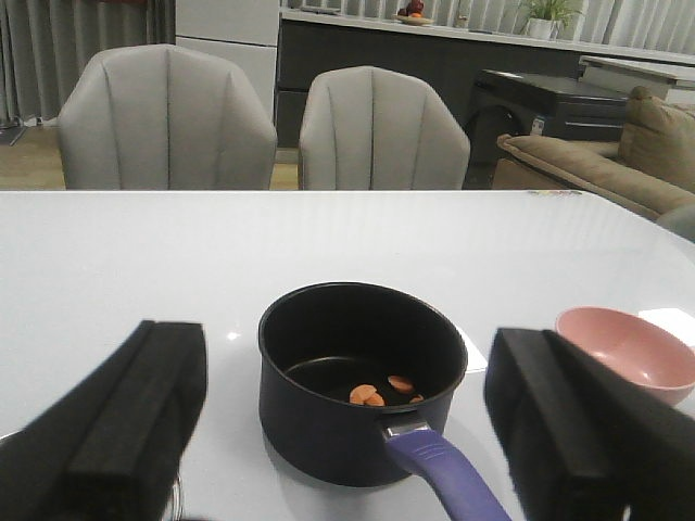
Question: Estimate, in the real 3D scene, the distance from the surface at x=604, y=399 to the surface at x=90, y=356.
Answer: approx. 517 millimetres

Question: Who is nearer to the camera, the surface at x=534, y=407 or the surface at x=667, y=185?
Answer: the surface at x=534, y=407

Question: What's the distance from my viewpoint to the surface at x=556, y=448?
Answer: approx. 80 millimetres

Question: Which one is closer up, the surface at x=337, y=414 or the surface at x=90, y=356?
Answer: the surface at x=337, y=414

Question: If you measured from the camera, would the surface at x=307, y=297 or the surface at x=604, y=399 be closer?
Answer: the surface at x=604, y=399

